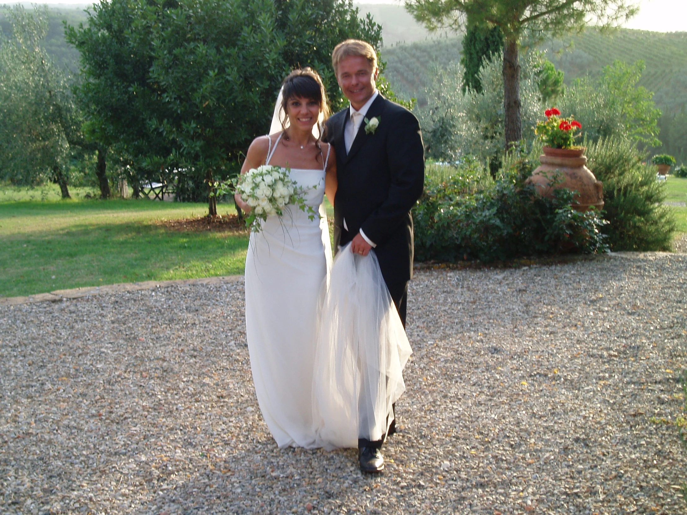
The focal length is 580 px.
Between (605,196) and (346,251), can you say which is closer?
(346,251)

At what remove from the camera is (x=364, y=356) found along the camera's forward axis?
2.91 meters

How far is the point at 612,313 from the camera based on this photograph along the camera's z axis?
536 centimetres

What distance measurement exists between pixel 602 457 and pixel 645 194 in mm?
6644

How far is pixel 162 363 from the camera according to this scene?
442 cm

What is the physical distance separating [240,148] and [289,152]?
321 inches

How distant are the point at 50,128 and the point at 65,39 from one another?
33.4 ft

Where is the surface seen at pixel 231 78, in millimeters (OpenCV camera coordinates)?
(-1830, -2915, 9516)

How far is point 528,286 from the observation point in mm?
6355

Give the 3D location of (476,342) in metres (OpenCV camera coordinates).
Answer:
(1.07, 0.69, 4.71)

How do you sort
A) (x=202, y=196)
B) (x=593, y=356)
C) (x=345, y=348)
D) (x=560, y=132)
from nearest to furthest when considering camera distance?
(x=345, y=348) → (x=593, y=356) → (x=560, y=132) → (x=202, y=196)

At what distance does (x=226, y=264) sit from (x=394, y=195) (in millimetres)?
5493

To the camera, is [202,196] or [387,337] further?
[202,196]

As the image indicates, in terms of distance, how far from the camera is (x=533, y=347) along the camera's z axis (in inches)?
179

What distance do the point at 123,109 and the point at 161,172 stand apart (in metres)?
1.29

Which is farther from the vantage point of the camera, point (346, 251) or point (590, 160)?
point (590, 160)

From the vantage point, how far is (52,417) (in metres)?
3.54

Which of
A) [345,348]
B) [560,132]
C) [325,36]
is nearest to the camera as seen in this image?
[345,348]

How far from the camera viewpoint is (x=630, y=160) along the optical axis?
8.73 metres

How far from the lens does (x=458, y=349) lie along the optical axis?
456 centimetres

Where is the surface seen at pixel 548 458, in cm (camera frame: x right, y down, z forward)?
(101, 99, 289)

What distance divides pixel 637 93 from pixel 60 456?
36.4 meters

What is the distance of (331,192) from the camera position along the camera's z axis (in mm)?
3316
